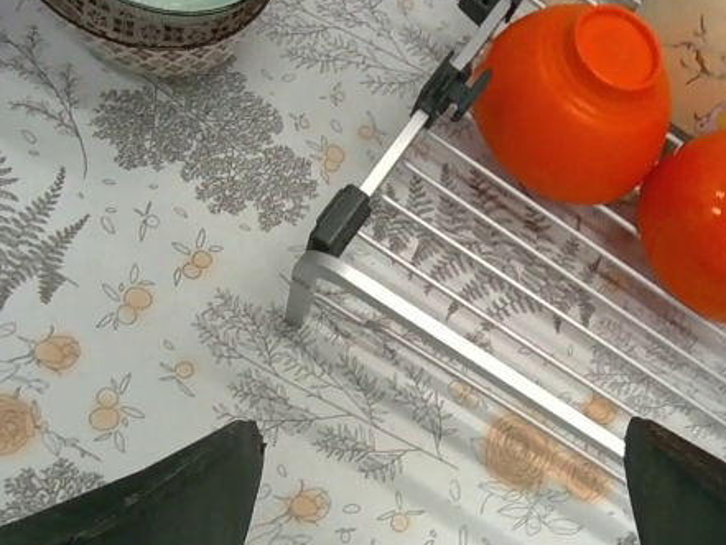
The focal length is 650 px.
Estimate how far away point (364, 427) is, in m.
0.34
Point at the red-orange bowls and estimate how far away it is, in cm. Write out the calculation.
Location: (580, 99)
Edges: (572, 4), (572, 203)
Size in the image = 203 - 4 = 199 px
Real size ≈ 9.7 cm
Depth = focal length · real size / size in the image = 650 · 9.7 / 199 = 31.7 cm
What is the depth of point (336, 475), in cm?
32.7
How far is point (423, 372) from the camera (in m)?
0.35
